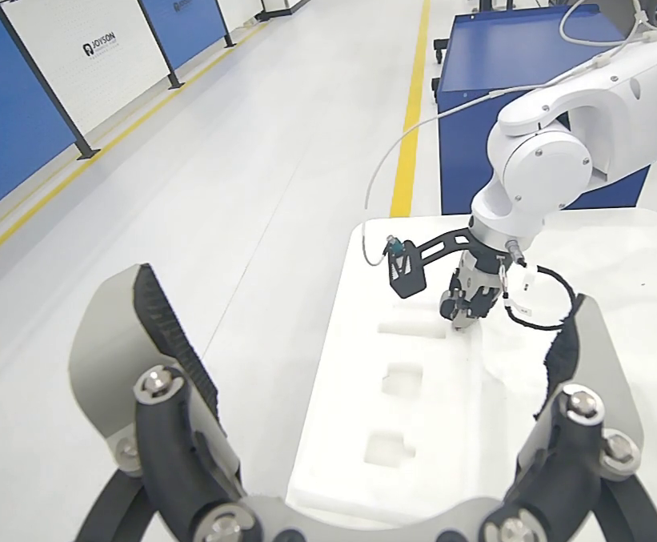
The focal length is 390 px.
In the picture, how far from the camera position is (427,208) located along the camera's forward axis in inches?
70.09

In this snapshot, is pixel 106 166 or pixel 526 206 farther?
pixel 106 166

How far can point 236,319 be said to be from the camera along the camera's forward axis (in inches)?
60.64

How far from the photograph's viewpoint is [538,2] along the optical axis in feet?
10.85

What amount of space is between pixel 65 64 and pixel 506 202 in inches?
144.46

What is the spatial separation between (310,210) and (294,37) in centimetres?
361.9

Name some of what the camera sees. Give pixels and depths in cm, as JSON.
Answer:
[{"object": "foam tray", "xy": [400, 393], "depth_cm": 47.9}, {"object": "blue cabinet", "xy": [497, 54], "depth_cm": 79.1}]

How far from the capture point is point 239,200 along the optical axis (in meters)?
2.17

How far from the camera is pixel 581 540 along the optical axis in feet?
1.11

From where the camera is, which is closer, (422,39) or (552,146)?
(552,146)

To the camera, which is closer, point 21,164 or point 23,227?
point 23,227

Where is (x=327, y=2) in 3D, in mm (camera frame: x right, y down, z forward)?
(-21, -4013, 5721)

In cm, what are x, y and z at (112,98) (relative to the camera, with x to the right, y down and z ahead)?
(-182.1, -145.9, 341.5)

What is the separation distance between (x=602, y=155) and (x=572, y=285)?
320 millimetres

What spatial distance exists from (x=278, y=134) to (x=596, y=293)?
8.129ft

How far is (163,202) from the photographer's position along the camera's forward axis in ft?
7.73

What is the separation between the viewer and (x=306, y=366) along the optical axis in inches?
51.61

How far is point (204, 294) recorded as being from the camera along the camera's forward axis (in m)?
1.68
